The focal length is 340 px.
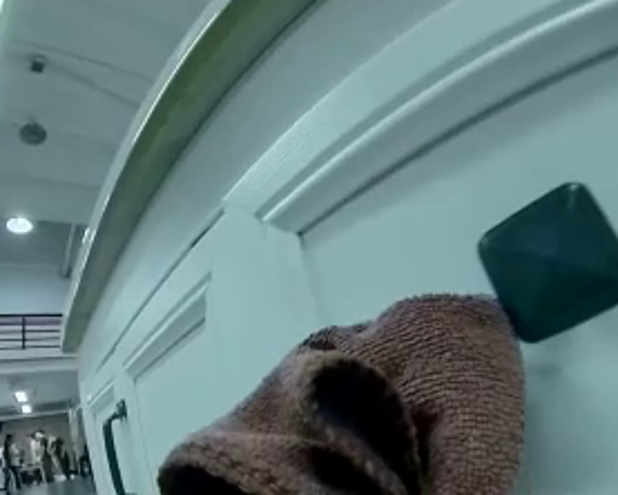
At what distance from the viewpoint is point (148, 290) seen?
1.036 ft

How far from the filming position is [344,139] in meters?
0.14

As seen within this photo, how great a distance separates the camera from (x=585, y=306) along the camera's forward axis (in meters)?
0.06

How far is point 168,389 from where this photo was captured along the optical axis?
0.27 metres

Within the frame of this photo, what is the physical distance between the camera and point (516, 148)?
0.09 metres

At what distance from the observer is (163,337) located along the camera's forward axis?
0.27 metres

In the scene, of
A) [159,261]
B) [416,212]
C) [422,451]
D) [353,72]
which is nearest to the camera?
[422,451]

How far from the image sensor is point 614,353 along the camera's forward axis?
60mm

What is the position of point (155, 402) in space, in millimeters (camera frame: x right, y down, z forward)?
(-148, 131, 292)

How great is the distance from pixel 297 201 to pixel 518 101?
0.312 feet

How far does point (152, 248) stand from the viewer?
1.048ft

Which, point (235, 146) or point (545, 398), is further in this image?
point (235, 146)

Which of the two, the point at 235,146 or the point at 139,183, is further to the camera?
the point at 139,183

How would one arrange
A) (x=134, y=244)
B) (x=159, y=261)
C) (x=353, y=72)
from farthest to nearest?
(x=134, y=244) > (x=159, y=261) > (x=353, y=72)

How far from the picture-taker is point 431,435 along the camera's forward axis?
6.7 centimetres

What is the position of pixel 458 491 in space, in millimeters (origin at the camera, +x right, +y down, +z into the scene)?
(31, 55, 57)

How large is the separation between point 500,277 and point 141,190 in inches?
13.26

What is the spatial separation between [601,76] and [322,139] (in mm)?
105

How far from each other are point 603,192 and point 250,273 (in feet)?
0.50

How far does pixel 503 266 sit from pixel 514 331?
22 millimetres

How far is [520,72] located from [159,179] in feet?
1.00

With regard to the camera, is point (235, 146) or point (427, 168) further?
point (235, 146)

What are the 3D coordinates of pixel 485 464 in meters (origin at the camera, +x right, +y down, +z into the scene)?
(0.039, 0.050, 0.059)
